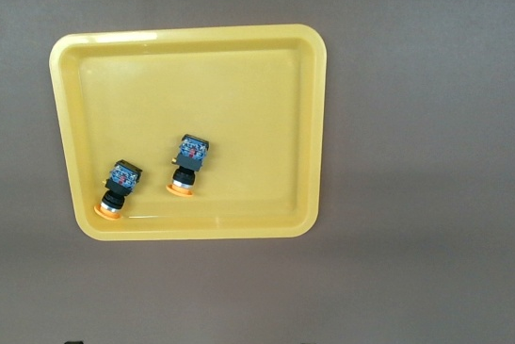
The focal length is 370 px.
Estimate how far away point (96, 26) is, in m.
0.450
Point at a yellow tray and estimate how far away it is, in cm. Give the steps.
Location: (242, 88)
Edge pixels: (62, 139), (321, 129)
Span in the image = √((321 - 62)² + (139 - 129)²) = 259 px
Actual span ≈ 33.4 cm
Depth = focal length · actual span / span in the image = 370 · 33.4 / 259 = 47.7 cm
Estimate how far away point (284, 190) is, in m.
0.511
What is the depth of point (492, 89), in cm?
45.6
